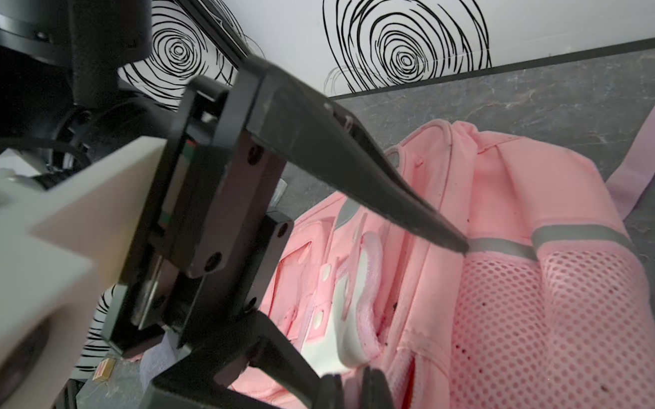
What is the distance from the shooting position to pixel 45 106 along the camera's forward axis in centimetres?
14.3

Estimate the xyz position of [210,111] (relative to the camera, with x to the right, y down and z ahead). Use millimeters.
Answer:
(-37, -28, 109)

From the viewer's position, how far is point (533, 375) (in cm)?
9.9

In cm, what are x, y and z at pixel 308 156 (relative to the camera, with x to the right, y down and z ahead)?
(-0.5, -1.3, 9.9)

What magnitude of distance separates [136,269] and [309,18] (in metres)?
0.634

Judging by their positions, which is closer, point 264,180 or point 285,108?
point 285,108

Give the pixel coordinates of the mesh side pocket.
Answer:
(555, 330)

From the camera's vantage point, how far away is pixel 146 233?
0.375 ft

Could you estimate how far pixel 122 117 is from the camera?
0.463 ft

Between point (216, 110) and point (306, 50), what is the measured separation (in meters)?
0.674

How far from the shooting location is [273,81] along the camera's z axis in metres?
0.096

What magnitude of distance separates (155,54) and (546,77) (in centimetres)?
75.6

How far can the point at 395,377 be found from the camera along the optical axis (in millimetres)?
116

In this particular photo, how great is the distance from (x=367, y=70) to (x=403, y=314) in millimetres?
601

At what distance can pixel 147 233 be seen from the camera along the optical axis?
0.114m

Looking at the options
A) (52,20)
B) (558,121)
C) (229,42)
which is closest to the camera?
(52,20)

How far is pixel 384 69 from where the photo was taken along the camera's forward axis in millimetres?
622

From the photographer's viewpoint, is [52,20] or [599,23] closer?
[52,20]
